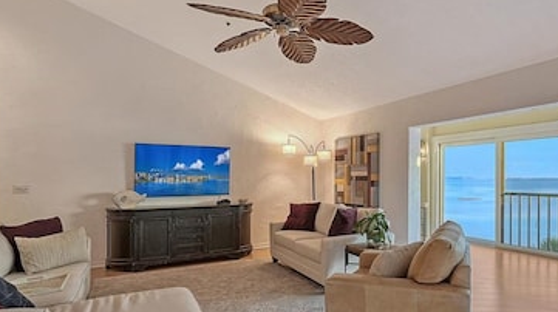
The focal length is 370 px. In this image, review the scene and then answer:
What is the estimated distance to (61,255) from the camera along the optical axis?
3799 millimetres

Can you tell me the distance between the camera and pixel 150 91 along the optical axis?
6.14 meters

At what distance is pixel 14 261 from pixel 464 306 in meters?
3.80

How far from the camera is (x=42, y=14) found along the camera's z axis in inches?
224

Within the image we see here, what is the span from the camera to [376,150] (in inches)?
227

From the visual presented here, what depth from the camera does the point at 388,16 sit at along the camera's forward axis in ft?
11.8

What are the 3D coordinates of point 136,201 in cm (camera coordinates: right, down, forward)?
(-186, 67, 567)

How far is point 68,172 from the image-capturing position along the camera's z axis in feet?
18.7

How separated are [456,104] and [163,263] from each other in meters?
4.49

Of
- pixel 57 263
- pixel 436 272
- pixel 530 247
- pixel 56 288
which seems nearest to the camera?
pixel 436 272

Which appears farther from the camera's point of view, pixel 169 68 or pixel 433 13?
pixel 169 68

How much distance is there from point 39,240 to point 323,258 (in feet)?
8.45

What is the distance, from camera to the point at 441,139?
678 cm

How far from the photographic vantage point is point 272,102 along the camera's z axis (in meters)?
6.91

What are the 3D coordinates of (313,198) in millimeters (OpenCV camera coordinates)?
(720, 828, 7110)

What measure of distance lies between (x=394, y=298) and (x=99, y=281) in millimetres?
3913

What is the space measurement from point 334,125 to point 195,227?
304 centimetres

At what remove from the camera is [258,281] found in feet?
14.6

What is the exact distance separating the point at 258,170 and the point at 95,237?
2550 millimetres

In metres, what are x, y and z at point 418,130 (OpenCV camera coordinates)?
(2.05, -0.37, 5.17)

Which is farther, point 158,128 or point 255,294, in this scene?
point 158,128

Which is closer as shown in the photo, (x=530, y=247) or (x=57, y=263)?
(x=57, y=263)

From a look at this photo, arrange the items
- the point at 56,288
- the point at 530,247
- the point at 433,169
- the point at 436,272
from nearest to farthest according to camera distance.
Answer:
the point at 436,272 < the point at 56,288 < the point at 530,247 < the point at 433,169
